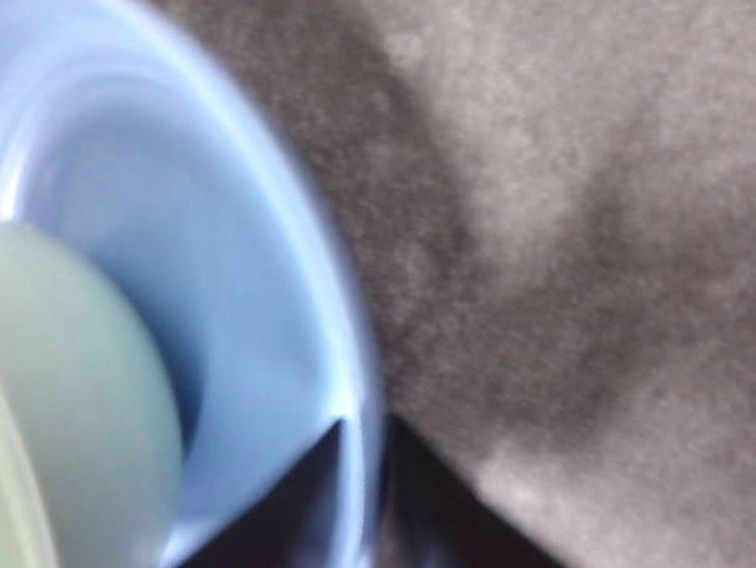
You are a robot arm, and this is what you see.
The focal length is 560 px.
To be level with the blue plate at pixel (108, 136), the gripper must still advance three centimetres.
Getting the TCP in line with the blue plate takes six centimetres to the left and six centimetres up.
